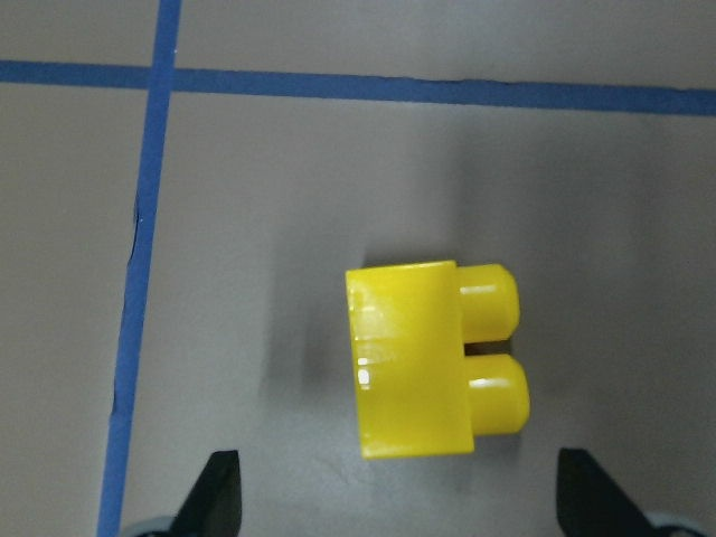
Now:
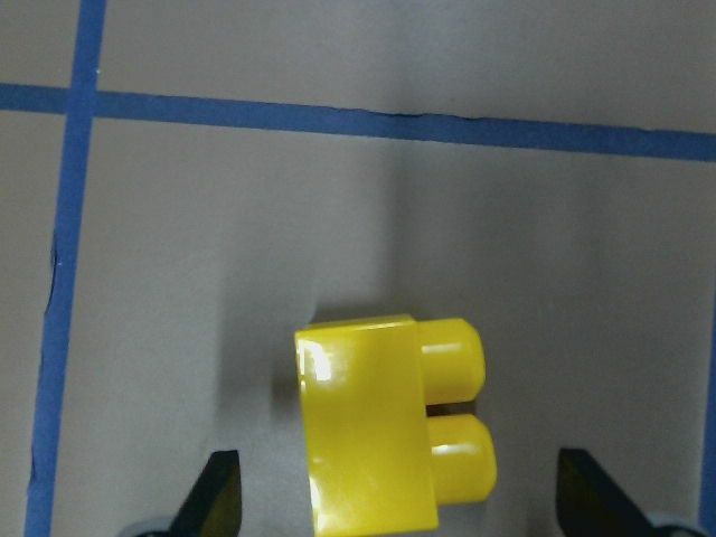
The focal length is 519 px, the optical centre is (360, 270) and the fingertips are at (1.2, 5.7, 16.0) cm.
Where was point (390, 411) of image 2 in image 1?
[430, 345]
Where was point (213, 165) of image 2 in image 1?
[274, 131]
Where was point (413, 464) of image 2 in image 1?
[451, 395]
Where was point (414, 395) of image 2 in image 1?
[453, 331]
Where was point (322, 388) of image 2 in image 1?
[369, 324]
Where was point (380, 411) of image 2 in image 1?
[422, 345]
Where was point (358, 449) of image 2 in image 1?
[401, 380]
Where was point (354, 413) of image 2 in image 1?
[397, 347]
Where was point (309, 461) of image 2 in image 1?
[356, 390]
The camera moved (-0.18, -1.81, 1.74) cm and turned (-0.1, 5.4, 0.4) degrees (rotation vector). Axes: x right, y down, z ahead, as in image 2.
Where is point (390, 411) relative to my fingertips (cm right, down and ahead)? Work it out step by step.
In image 1: (430, 345)
Lens distortion: small
Corrected for the turn = (430, 345) rotated by (0.1, -5.4, -0.4) degrees = (381, 343)
Shift in y = 343 - 411 = -68 px
Pixels from centre = 343 - 270 = 73 px
Depth = (focal length * move down - pixels from centre * move ahead) / shift = (519 * (-1.81) - 73 * 1.74) / (-68) = (-939.39 - 127.02) / (-68) = -1066.41 / (-68) = 15.7 cm
Right of the camera = (x - centre x) * depth / focal length = (390 - 360) * 15.7 / 519 = 0.9 cm
Down from the camera = (y - centre y) * depth / focal length = (411 - 270) * 15.7 / 519 = 4.3 cm
From the fingertips = (right, down, depth) - fingertips = (0.9, 4.3, 15.7) - (1.2, 5.7, 16.0) = (-0.3, -1.4, -0.3) cm
Would the fingertips close on that exact spot? maybe
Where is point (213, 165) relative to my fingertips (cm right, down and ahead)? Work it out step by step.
In image 1: (274, 131)
Lens distortion: small
Corrected for the turn = (274, 131) rotated by (0.1, -5.4, -0.4) degrees = (222, 128)
Shift in y = 128 - 165 = -37 px
Pixels from centre = 128 - 270 = -142 px
Depth = (focal length * move down - pixels from centre * move ahead) / shift = (519 * (-1.81) - (-142) * 1.74) / (-37) = (-939.39 - (-247.08)) / (-37) = -692.31 / (-37) = 18.7 cm
Right of the camera = (x - centre x) * depth / focal length = (213 - 360) * 18.7 / 519 = -5.3 cm
Down from the camera = (y - centre y) * depth / focal length = (165 - 270) * 18.7 / 519 = -3.8 cm
From the fingertips = (right, down, depth) - fingertips = (-5.3, -3.8, 18.7) - (1.2, 5.7, 16.0) = (-6.5, -9.5, 2.7) cm
Would the fingertips close on that exact spot? no
